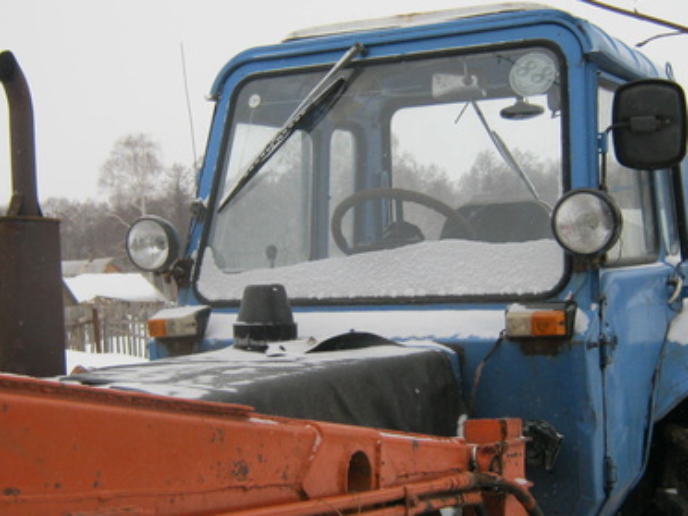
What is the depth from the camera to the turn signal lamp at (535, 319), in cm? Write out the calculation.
Edge pixels: (504, 321), (574, 321)
Real span across the line of sight: about 18.2 cm
Apparent span = 574 - 504 = 70 px
Focal length: about 1000 px
Distance from the camera = focal length * real span / apparent span = 1000 * 18.2 / 70 = 260.0 cm
